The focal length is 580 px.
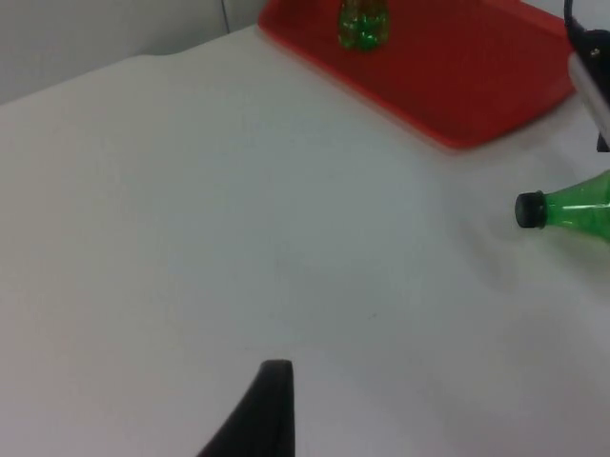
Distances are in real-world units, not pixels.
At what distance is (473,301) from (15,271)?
389 mm

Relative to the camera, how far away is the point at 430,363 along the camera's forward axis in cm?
42.9

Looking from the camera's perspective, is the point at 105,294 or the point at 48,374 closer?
the point at 48,374

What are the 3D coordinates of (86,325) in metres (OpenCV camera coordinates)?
(-0.178, 0.069, 0.472)

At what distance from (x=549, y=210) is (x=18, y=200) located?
19.18 inches

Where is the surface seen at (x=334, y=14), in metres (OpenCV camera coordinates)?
(0.032, -0.287, 0.751)

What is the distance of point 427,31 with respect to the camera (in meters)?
0.710

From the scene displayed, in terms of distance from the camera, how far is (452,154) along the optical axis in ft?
1.876

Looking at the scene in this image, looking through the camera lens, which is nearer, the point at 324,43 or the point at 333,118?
the point at 333,118

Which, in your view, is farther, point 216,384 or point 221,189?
point 221,189

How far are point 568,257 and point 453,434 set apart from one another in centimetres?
18.6

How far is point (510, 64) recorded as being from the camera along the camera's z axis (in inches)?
25.84

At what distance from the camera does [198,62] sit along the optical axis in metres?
0.709

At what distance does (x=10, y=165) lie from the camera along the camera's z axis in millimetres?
609

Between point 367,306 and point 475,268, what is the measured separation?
0.096 meters

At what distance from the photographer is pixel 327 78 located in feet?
2.195

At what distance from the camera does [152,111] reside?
2.138 feet
